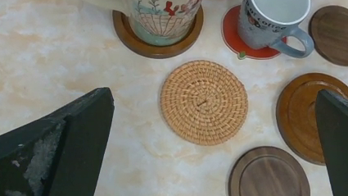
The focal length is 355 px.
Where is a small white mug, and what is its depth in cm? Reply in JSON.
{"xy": [274, 8], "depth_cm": 41.4}
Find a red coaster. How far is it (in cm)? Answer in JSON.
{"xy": [231, 33], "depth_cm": 44.7}
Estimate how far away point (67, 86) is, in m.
0.384
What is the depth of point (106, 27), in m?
0.421
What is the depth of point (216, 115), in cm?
39.8
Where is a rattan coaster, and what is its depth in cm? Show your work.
Pixel: (204, 101)
Edge pixels: (164, 82), (243, 122)
Size in pixels = √((243 - 164)² + (122 - 82)²) = 89 px
Actual size ≈ 10.1 cm
Distance = focal length · actual size / size in pixels = 355 · 10.1 / 89 = 40.3 cm
